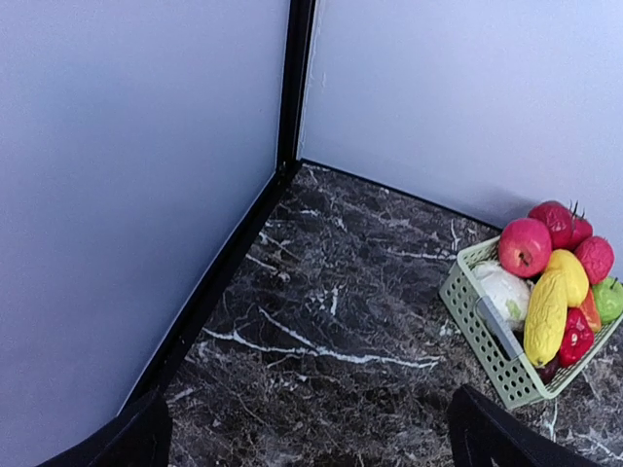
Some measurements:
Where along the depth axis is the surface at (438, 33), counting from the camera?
~38.8cm.
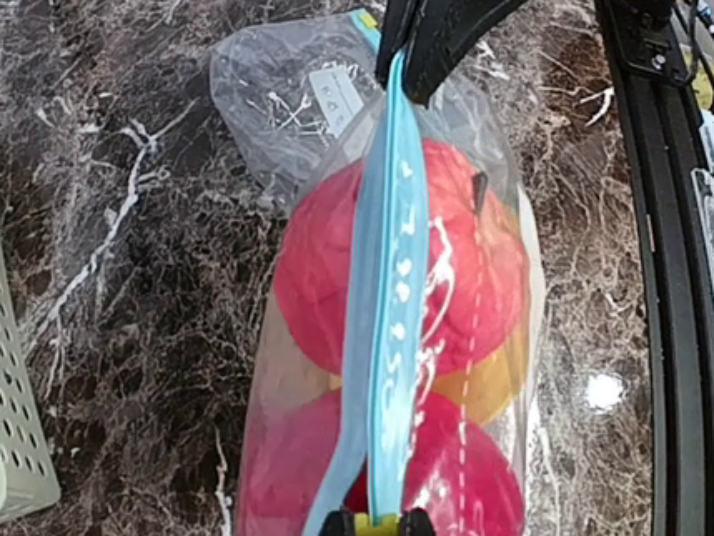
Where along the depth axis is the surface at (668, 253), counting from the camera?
~34.7cm.
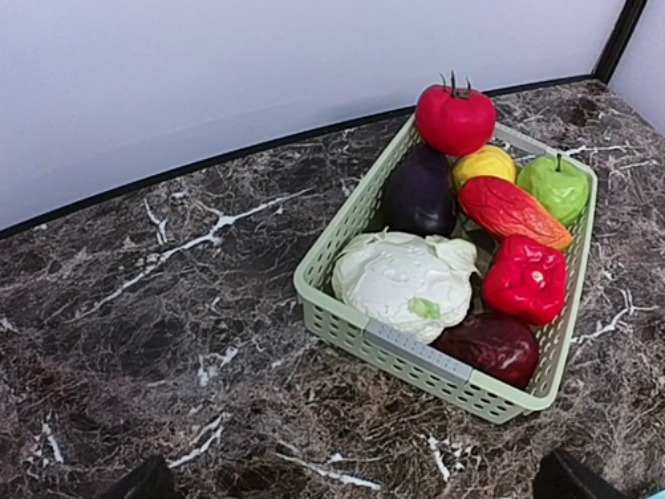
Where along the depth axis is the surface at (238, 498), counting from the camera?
~30.4cm.
